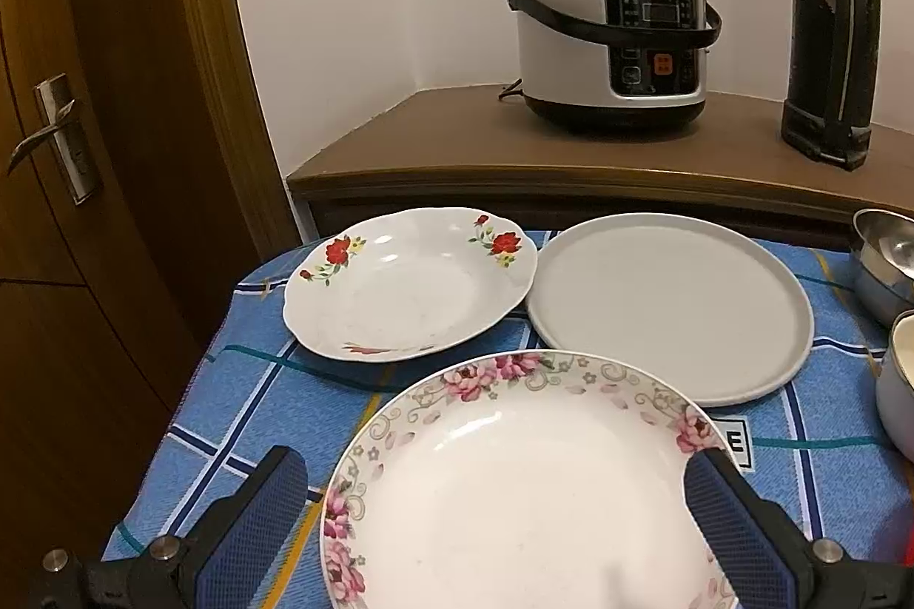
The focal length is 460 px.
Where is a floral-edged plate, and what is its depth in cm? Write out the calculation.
Location: (401, 286)
Edge pixels: (283, 313), (536, 254)
Size in pixels = √((536 − 283)² + (313 − 254)²) = 260 px
True size ≈ 17.5 cm
Depth = focal length × true size / size in pixels = 460 × 17.5 / 260 = 31.0 cm
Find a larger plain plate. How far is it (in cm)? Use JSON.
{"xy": [673, 295], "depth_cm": 29.2}
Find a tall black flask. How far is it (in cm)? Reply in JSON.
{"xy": [841, 105], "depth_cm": 32.0}
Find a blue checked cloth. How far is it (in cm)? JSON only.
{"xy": [821, 456], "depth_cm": 18.6}
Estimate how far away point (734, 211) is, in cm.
35.9
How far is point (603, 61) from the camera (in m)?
0.36
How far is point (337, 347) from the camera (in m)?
0.26
